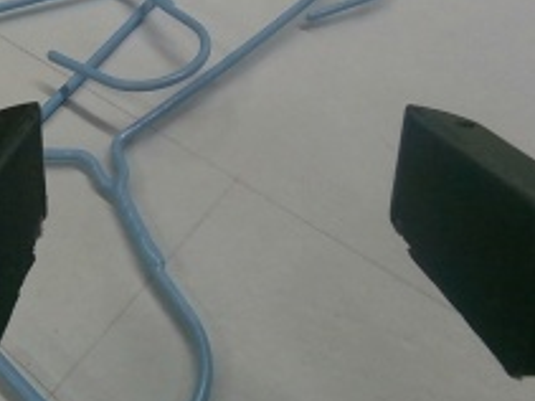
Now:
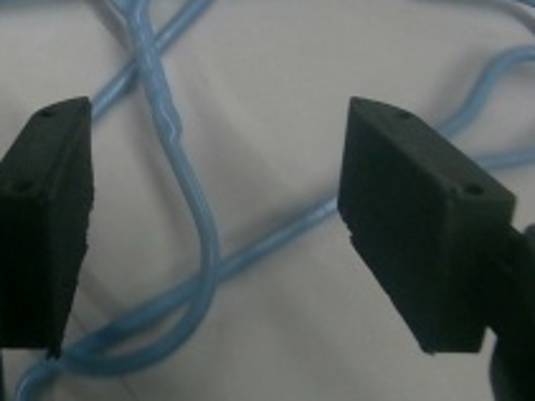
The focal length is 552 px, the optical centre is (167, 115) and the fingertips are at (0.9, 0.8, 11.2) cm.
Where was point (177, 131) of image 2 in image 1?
[175, 29]
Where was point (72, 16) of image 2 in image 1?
[101, 1]
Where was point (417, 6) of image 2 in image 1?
out of view
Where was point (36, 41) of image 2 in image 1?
[84, 12]
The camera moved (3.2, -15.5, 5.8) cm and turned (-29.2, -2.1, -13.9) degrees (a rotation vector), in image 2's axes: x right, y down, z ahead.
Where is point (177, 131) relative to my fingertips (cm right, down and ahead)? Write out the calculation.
In image 1: (175, 29)
Lens distortion: small
With the camera's turn undone = (175, 29) rotated by (29.2, 2.1, 13.9) degrees = (266, -305)
Disparity in y = -305 - 131 = -436 px
Pixels from centre = -305 - 115 = -420 px
Depth = (focal length * move down - pixels from centre * move ahead) / disparity = (552 * (-15.5) - (-420) * 5.8) / (-436) = (-8556 - (-2436)) / (-436) = -6120 / (-436) = 14.0 cm
Right of the camera = (x - centre x) * depth / focal length = (177 - 167) * 14.0 / 552 = 0.3 cm
Down from the camera = (y - centre y) * depth / focal length = (131 - 115) * 14.0 / 552 = 0.4 cm
From the fingertips = (right, down, depth) - fingertips = (0.3, 0.4, 14.0) - (0.9, 0.8, 11.2) = (-0.6, -0.4, 2.8) cm
Between the fingers? no
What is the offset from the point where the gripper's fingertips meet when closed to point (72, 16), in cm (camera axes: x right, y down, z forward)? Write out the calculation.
In image 1: (101, 1)
Lens distortion: small
With the camera's turn undone = (101, 1) rotated by (29.2, 2.1, 13.9) degrees = (185, -374)
Disparity in y = -374 - 16 = -390 px
Pixels from centre = -374 - 115 = -489 px
Depth = (focal length * move down - pixels from centre * move ahead) / disparity = (552 * (-15.5) - (-489) * 5.8) / (-390) = (-8556 - (-2836.2)) / (-390) = -5719.8 / (-390) = 14.7 cm
Right of the camera = (x - centre x) * depth / focal length = (72 - 167) * 14.7 / 552 = -2.5 cm
Down from the camera = (y - centre y) * depth / focal length = (16 - 115) * 14.7 / 552 = -2.6 cm
From the fingertips = (right, down, depth) - fingertips = (-2.5, -2.6, 14.7) - (0.9, 0.8, 11.2) = (-3.4, -3.4, 3.5) cm
Between the fingers? no
